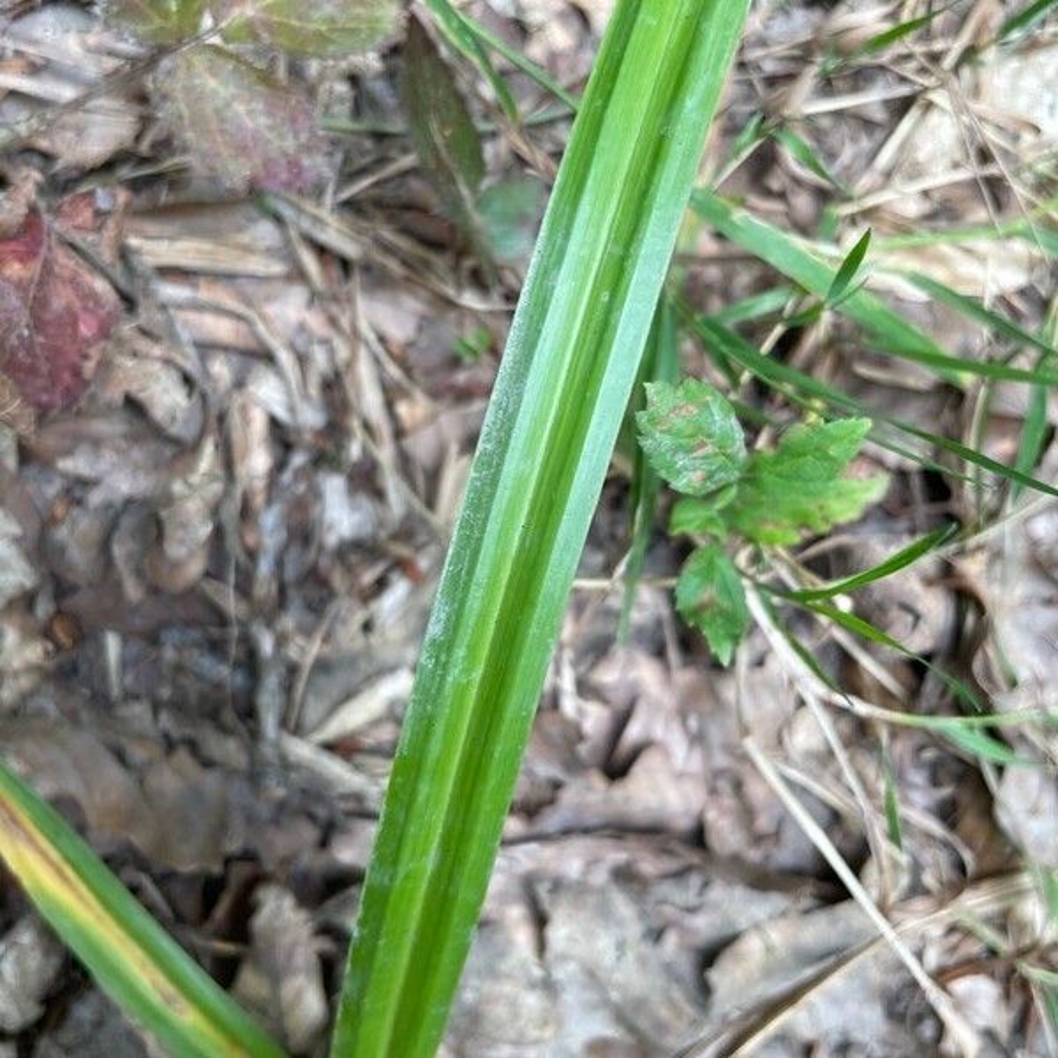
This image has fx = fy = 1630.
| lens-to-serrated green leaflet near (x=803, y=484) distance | 303 mm |
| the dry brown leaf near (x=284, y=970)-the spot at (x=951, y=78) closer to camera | the dry brown leaf near (x=284, y=970) |
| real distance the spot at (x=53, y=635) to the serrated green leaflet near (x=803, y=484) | 149 mm |
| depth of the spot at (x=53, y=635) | 323 mm |
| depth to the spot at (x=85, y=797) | 310 mm |
